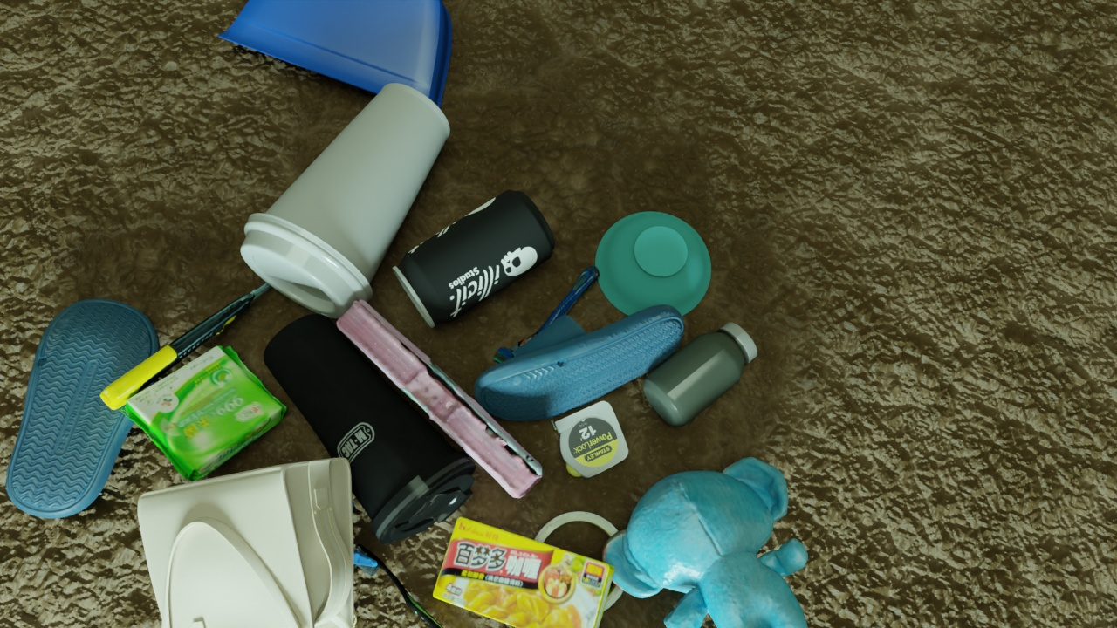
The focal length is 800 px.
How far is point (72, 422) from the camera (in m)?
0.717
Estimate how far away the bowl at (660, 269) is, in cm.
81.3
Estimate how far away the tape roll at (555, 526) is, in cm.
74.6
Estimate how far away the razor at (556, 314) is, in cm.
80.6
